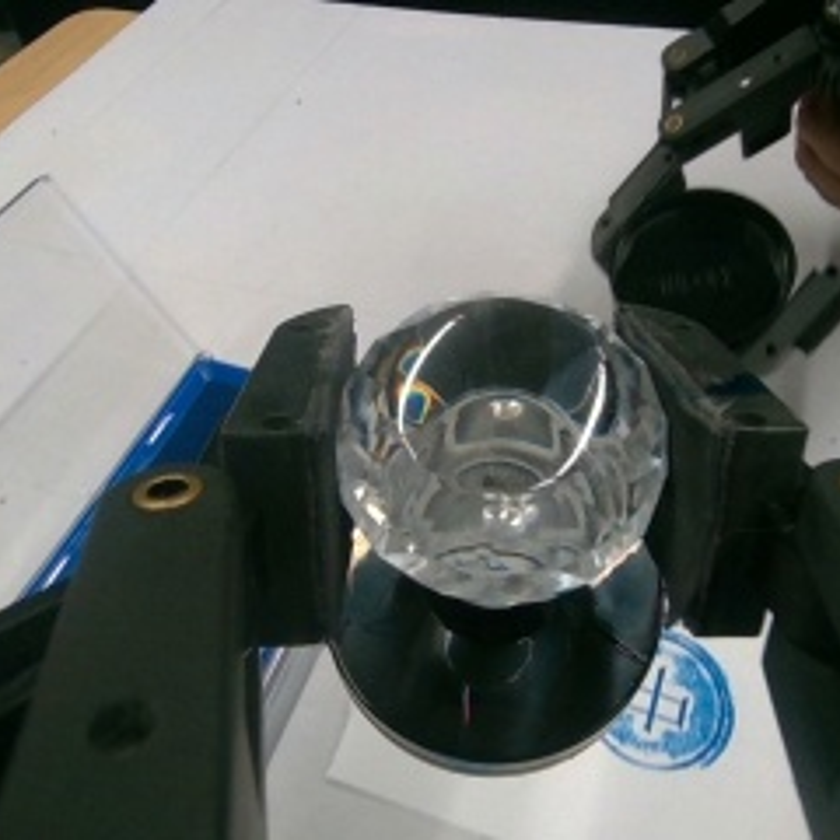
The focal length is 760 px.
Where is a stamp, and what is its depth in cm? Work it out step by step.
Position in the image: (670, 733)
Opposite edges: (649, 769), (712, 660)
Apparent span = sqrt((712 - 649)^2 + (769 - 660)^2) = 126 px
Real span: about 3.7 cm
Depth = focal length * real span / apparent span = 760 * 3.7 / 126 = 22.3 cm
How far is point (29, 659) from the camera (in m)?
0.071
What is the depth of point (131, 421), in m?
0.299
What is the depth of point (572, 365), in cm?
10.0
